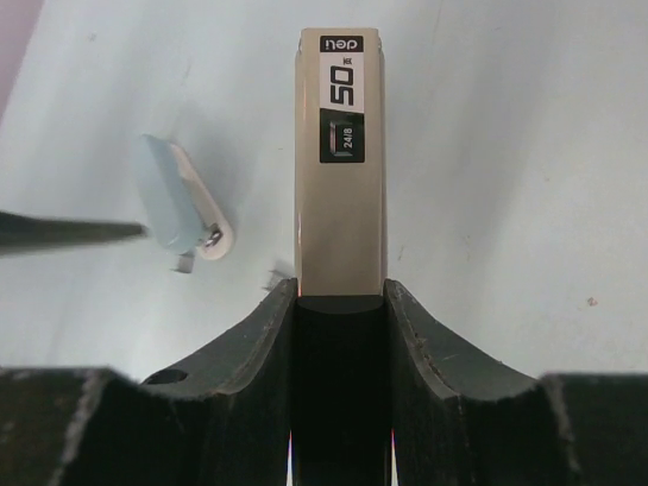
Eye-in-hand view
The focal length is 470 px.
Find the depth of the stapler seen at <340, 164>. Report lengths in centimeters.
12.6 centimeters

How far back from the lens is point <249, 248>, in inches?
12.9 inches

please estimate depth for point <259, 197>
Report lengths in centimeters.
32.9 centimeters

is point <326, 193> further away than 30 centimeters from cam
No

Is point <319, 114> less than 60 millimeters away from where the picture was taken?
No

